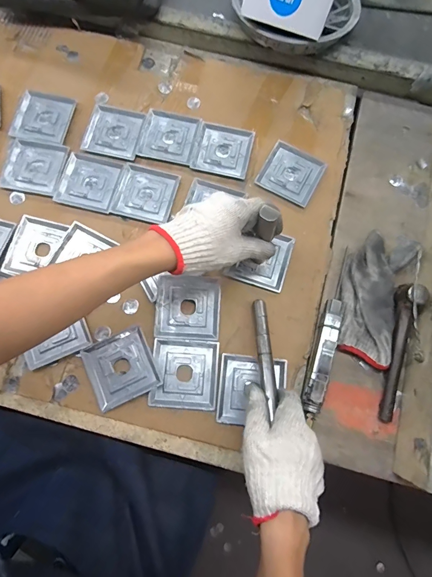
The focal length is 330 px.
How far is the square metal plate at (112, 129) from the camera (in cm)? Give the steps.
Edges: (87, 126), (139, 138)
Actual size ≈ 8.7 cm
Size in pixels = √((139 − 87)² + (138 − 126)²) = 53 px
Depth = focal length × actual size / size in pixels = 330 × 8.7 / 53 = 54.2 cm
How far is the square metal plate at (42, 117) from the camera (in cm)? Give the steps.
Edges: (15, 112), (69, 125)
Actual size ≈ 9.2 cm
Size in pixels = √((69 − 15)² + (125 − 112)²) = 56 px
Depth = focal length × actual size / size in pixels = 330 × 9.2 / 56 = 54.2 cm
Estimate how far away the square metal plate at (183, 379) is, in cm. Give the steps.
Edges: (183, 340), (183, 409)
Actual size ≈ 9.5 cm
Size in pixels = 409 − 340 = 69 px
Depth = focal length × actual size / size in pixels = 330 × 9.5 / 69 = 45.4 cm
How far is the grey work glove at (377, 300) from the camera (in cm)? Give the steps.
Edges: (410, 241), (377, 369)
Actual size ≈ 19.3 cm
Size in pixels = √((410 − 377)² + (369 − 241)²) = 132 px
Depth = focal length × actual size / size in pixels = 330 × 19.3 / 132 = 48.2 cm
